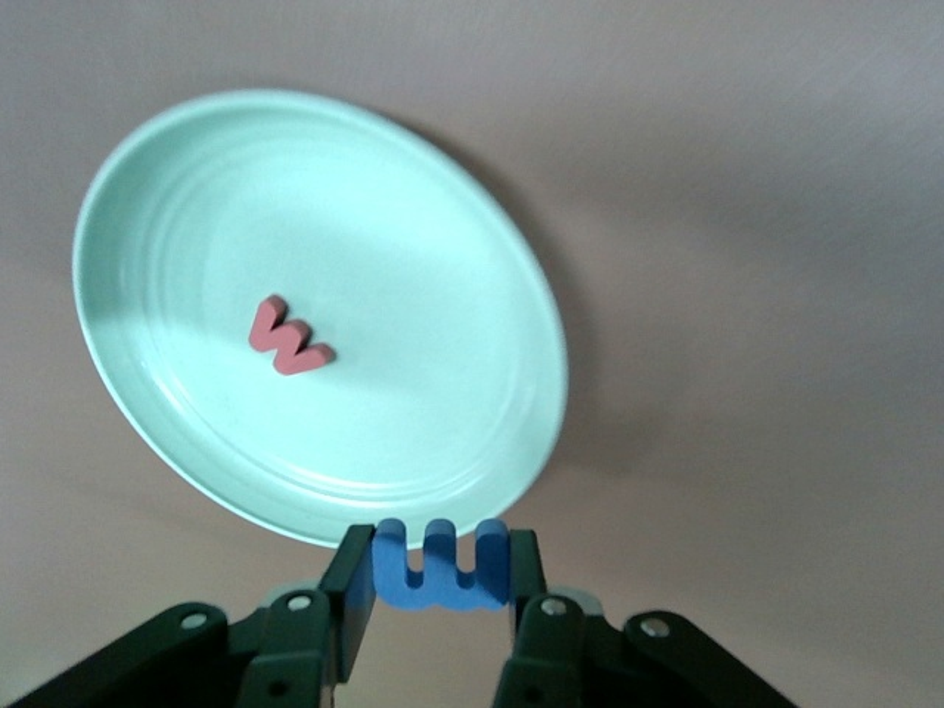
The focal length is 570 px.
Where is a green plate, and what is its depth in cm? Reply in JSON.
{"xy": [244, 198], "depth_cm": 21.8}
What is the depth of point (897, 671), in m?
0.291
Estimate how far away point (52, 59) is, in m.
0.210
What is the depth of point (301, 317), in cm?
24.0
